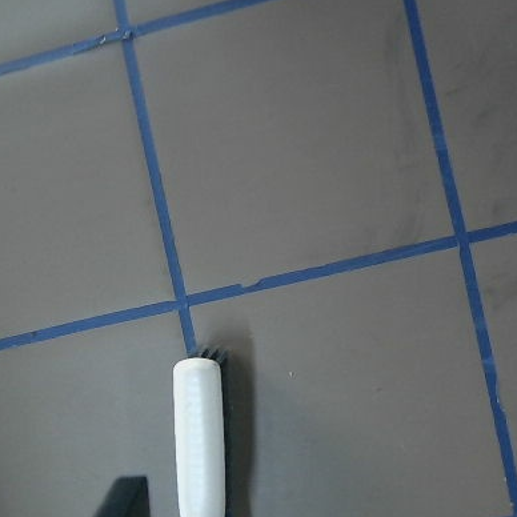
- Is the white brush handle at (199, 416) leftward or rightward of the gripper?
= left
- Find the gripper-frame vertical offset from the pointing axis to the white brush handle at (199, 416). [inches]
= down 3.5
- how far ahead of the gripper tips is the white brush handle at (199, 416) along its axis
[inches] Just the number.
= 12.2
